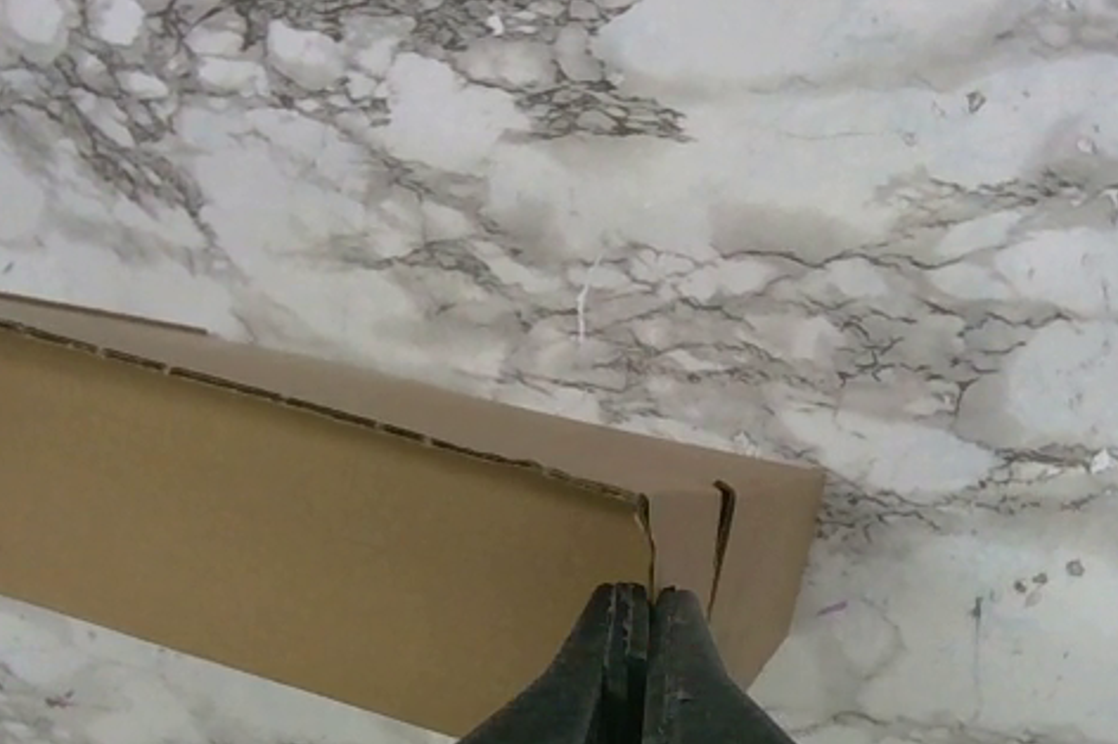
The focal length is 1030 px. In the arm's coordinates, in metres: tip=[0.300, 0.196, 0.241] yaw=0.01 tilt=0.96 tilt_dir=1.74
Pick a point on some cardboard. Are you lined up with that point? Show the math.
Cardboard: pixel (325, 522)
Spot straight below the gripper: (818, 572)
Gap right in the image ≈ -0.077 m
Gap up in the image ≈ 0.015 m
Image right, in the arm's axes = (cos(yaw), sin(yaw)) = (cos(0.01), sin(0.01)) = (1.000, 0.010)
Image up, in the arm's axes = (-sin(yaw), cos(yaw)) = (-0.010, 1.000)
Move = gap right * image right + gap up * image up = -0.077 * (1.000, 0.010) + 0.015 * (-0.010, 1.000) = (-0.077, 0.014) m
New position = tip + move = (0.300, 0.196) + (-0.077, 0.014) = (0.223, 0.210) m
Distance to move = sqrt((-0.077)^2 + 0.014^2) = 0.078 m
Lined up (within 0.02 m)? 0.078 >= 0.02, so no
